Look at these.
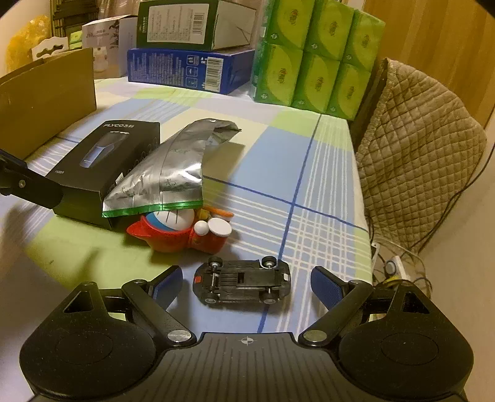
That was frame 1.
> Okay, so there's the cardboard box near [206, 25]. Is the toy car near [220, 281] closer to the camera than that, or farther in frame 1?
Closer
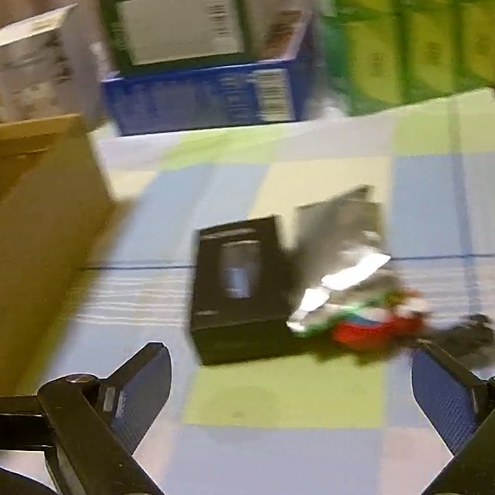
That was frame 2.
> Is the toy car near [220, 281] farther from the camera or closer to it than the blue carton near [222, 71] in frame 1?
Closer
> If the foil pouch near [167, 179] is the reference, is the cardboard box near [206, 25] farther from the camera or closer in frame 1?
Farther
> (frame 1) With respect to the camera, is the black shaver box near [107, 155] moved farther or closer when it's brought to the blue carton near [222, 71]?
Farther
